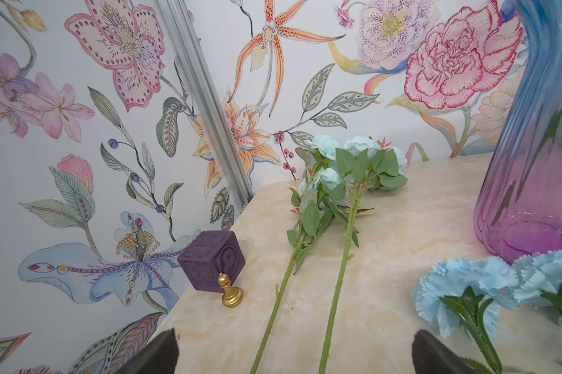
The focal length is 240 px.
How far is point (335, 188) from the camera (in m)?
0.362
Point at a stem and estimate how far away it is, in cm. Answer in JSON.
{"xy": [357, 188], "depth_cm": 33.7}
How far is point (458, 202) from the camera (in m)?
0.337
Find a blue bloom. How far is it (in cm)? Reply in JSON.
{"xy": [66, 265], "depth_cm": 26.9}
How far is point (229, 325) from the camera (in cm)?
26.8
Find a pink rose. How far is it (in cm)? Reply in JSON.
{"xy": [464, 57], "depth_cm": 37.7}
